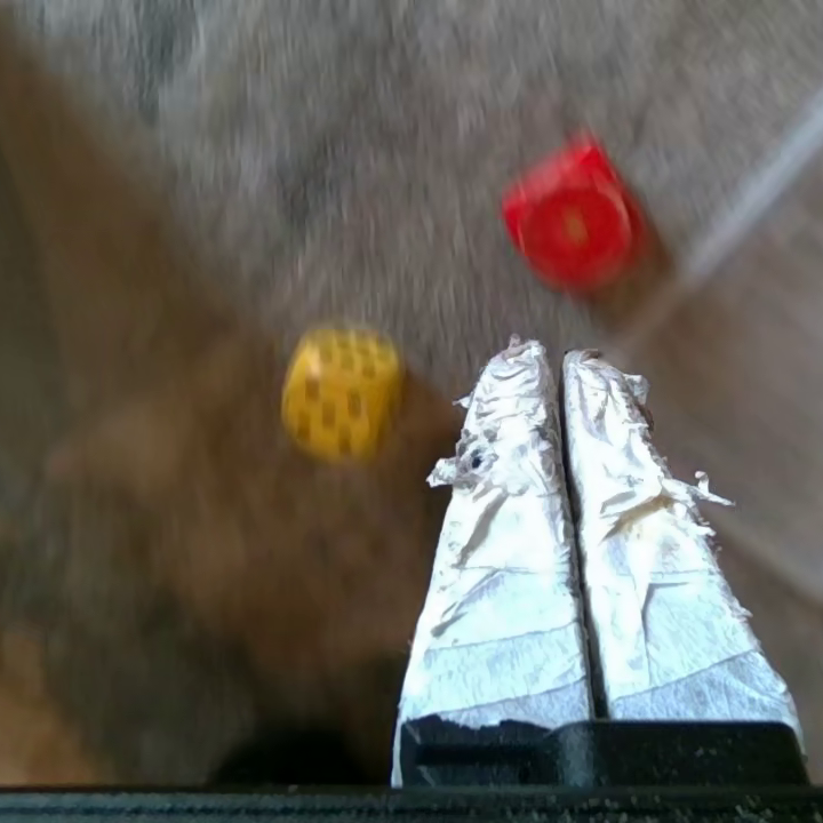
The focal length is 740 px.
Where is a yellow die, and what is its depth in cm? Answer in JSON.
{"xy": [342, 390], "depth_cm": 35.8}
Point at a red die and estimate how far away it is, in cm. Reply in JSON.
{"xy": [572, 216], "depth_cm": 30.5}
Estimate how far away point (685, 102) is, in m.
0.324
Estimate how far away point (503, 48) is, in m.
0.329
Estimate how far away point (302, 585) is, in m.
0.480
